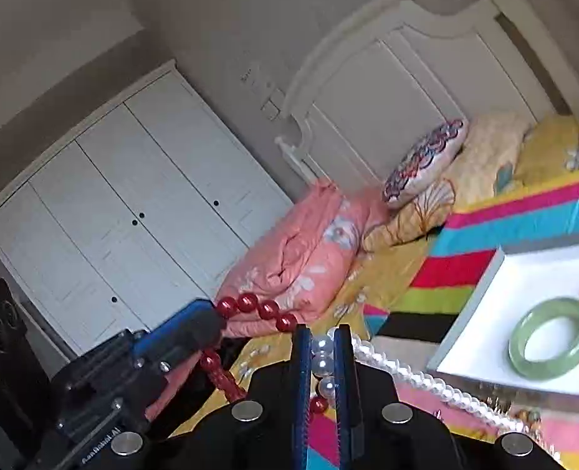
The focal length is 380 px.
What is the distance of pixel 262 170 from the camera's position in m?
2.576

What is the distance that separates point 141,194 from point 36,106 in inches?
43.30

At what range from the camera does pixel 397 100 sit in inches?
53.98

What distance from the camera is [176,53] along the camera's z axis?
238.5cm

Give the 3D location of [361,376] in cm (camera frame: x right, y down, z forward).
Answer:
(1.8, 3.7, 9.4)

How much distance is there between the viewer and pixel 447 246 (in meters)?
0.549

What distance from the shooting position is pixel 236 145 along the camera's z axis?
2.533 metres

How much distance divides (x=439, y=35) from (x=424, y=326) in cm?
102.8

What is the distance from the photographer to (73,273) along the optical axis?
1995 mm

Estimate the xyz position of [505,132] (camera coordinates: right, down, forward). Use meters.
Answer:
(0.633, -0.309, 0.984)

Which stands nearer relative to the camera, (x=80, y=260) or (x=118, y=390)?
(x=118, y=390)

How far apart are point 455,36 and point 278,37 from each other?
903 millimetres

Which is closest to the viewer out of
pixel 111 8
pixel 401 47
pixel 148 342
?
pixel 148 342

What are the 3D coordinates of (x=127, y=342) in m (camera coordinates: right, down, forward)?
(-0.105, 0.068, 0.226)

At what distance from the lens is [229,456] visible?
64 millimetres

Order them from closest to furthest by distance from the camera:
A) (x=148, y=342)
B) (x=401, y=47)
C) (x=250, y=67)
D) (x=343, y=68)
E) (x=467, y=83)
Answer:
(x=148, y=342)
(x=467, y=83)
(x=401, y=47)
(x=343, y=68)
(x=250, y=67)

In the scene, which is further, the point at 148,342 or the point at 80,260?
the point at 80,260

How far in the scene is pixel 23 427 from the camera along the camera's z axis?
0.153 m

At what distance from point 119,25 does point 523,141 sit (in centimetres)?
281.2

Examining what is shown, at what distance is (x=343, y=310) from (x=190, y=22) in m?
1.937

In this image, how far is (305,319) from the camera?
121.1 cm

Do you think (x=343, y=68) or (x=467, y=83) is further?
(x=343, y=68)

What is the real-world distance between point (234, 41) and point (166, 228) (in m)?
1.159
